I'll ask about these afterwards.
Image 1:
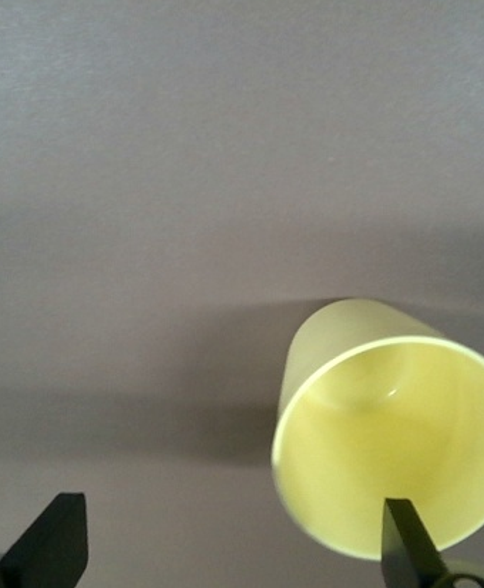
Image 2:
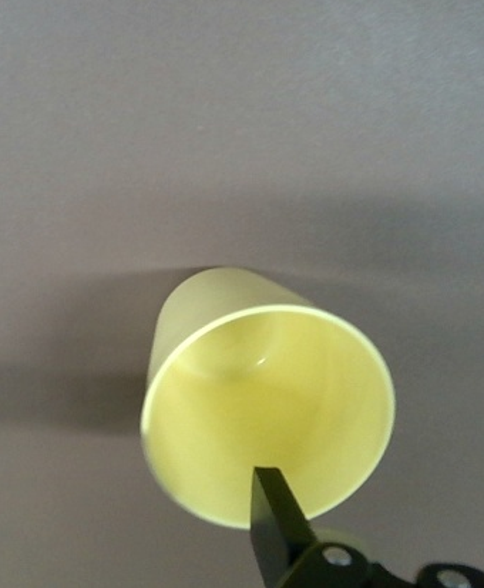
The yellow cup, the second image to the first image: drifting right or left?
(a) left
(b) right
(b)
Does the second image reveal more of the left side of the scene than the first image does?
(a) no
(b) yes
(a)
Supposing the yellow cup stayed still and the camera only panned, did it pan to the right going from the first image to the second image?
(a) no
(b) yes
(b)
